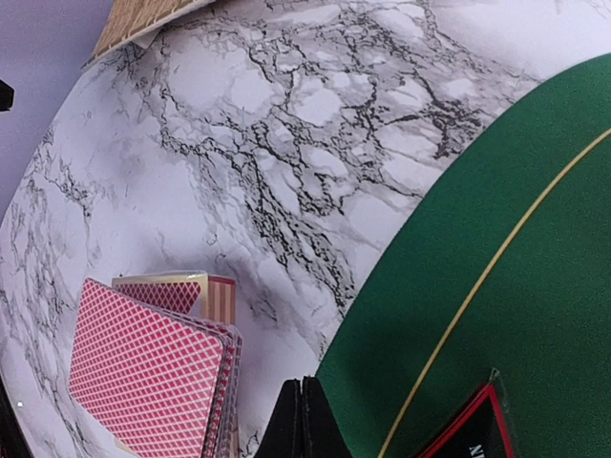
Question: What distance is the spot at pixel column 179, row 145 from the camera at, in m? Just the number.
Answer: 0.181

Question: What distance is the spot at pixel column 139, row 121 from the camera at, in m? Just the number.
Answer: 0.205

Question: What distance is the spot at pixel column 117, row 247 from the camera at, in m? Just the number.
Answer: 0.181

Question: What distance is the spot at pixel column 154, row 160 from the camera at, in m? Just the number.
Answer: 0.187

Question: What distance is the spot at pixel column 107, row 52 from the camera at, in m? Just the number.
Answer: 0.197

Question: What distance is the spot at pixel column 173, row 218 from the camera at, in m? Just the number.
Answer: 0.168

